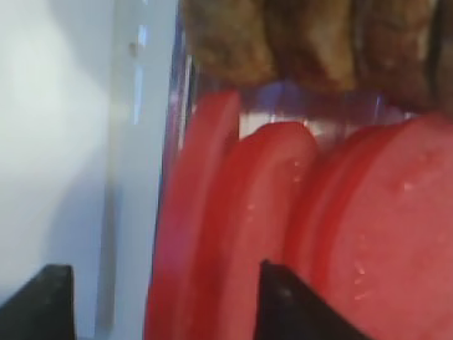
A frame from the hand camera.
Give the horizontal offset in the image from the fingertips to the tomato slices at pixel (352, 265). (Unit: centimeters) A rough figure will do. right 5
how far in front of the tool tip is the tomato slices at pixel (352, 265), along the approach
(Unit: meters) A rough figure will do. 0.04
